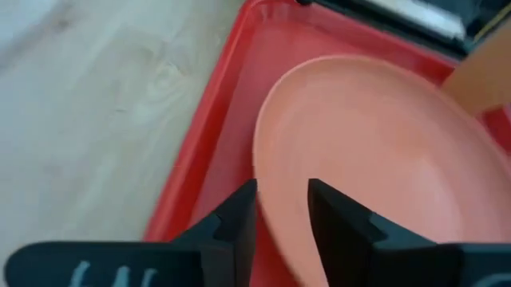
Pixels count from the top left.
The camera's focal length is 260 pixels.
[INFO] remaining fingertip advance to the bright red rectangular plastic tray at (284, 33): 22.0 cm.
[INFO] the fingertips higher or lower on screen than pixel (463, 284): Higher.
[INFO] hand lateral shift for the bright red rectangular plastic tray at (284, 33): Right: 2.1 cm.
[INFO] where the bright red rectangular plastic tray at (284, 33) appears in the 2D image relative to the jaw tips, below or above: Above.
